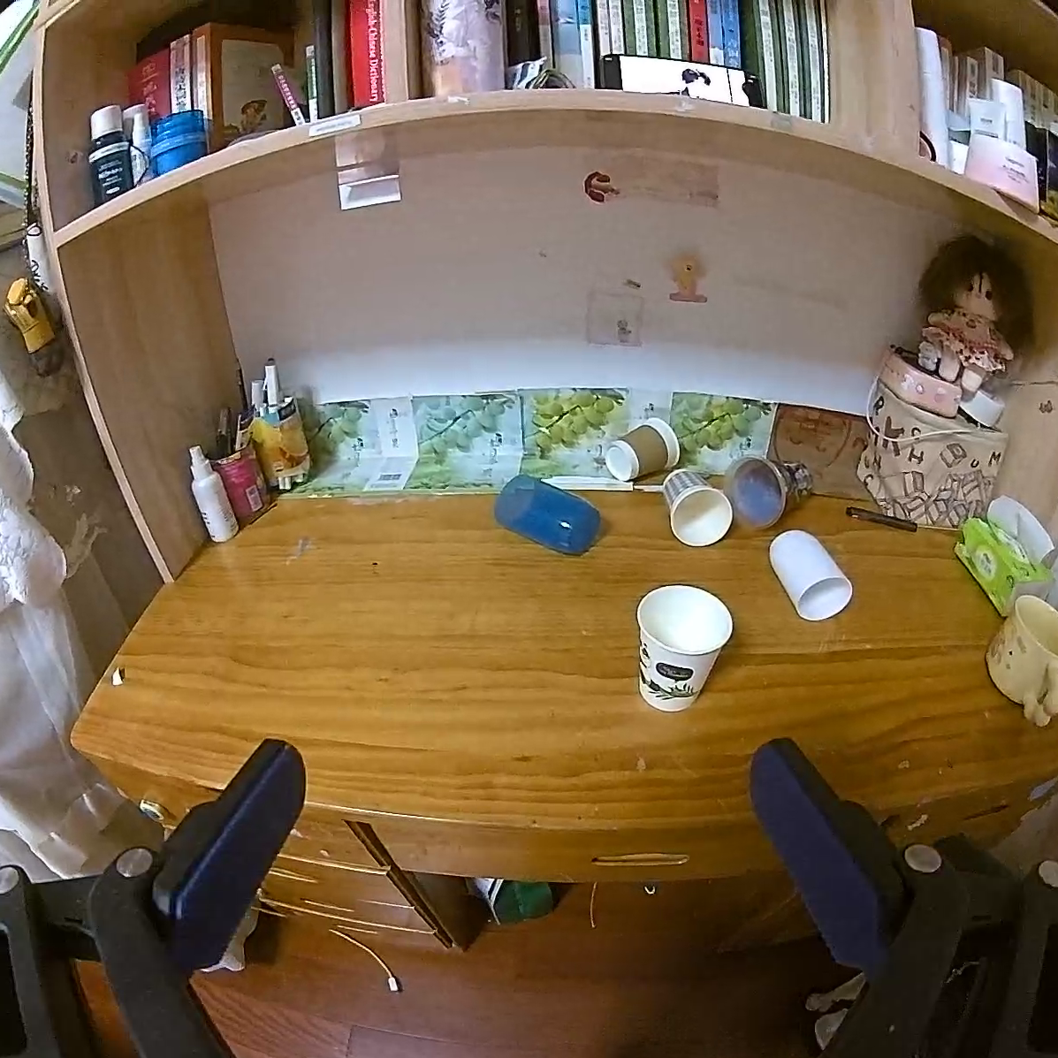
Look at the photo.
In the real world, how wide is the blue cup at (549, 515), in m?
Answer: About 0.06 m
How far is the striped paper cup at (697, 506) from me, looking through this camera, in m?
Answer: About 0.58 m
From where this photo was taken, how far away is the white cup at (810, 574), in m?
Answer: About 0.47 m
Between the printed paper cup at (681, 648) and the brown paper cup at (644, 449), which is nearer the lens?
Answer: The printed paper cup
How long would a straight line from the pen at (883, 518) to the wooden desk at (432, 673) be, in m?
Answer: About 0.61 m
